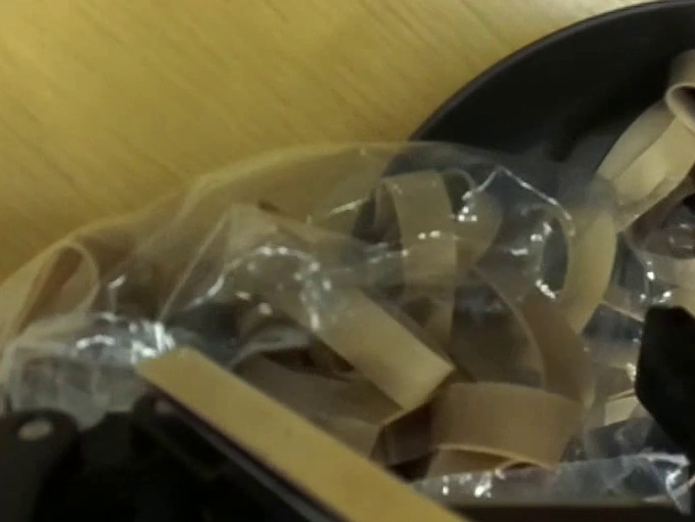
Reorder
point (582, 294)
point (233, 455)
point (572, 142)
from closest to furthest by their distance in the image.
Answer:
point (233, 455)
point (582, 294)
point (572, 142)

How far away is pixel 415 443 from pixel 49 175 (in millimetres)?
147

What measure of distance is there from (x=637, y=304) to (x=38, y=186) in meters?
0.185

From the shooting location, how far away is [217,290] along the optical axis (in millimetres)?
165

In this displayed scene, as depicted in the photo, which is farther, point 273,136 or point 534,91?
point 273,136

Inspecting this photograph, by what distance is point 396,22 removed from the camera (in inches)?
8.83

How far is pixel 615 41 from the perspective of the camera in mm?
186

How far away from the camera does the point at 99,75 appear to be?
0.226 meters

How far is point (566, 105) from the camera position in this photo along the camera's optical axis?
0.208 meters

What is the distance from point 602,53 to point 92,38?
0.146 m

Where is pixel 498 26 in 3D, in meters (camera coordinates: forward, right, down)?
(0.226, 0.045, -0.071)

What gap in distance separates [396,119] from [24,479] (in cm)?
16.8

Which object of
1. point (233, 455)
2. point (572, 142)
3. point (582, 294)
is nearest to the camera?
point (233, 455)

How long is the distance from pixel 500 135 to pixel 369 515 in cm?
14.4

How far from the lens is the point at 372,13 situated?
22.3cm

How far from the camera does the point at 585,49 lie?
0.188m

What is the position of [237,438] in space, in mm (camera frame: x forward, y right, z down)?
(99, -15, 23)

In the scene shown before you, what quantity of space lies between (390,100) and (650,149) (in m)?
0.075

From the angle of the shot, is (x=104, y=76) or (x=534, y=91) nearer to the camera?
(x=534, y=91)

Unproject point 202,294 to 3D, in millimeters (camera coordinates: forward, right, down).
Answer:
(165, -32, 7)

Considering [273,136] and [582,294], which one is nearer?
[582,294]

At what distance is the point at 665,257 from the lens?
0.216 meters

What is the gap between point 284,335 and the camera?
0.163 m
